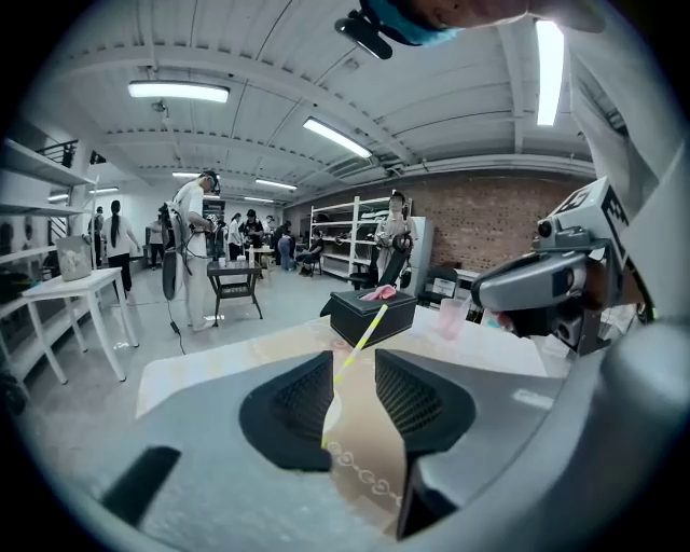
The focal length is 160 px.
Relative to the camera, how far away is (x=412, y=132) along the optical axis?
2.03 m

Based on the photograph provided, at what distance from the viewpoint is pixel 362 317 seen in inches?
12.47

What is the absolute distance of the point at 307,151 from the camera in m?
2.95

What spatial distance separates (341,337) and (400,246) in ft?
3.38

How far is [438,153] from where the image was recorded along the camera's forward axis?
97.34 inches

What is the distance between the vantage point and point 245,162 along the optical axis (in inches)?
125.22

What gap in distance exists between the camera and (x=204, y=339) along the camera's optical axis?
1203 millimetres

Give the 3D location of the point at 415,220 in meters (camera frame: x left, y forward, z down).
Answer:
(-1.072, 2.504, -0.878)

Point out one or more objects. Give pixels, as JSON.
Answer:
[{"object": "straw", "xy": [363, 333]}]

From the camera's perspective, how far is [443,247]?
2.79 meters

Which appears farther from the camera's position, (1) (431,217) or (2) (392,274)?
(1) (431,217)

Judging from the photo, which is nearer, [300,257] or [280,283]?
[280,283]

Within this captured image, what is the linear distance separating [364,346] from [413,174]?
137.20 inches

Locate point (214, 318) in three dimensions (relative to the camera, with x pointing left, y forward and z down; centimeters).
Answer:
(161.8, 157.1, 53.3)

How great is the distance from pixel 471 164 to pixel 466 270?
1.81 metres

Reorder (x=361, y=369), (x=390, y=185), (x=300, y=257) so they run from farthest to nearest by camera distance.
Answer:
(x=300, y=257) → (x=390, y=185) → (x=361, y=369)

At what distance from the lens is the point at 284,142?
2.56 m

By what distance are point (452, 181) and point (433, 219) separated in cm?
79.4
